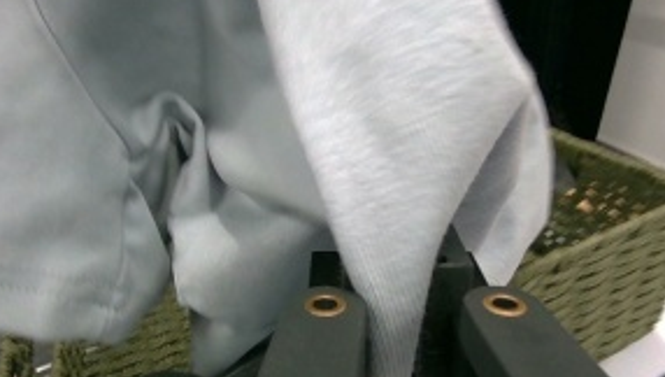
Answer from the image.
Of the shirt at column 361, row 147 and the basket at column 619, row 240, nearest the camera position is the shirt.
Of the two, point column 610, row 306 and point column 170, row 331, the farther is point column 170, row 331.
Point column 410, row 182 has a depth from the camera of 85 millimetres.
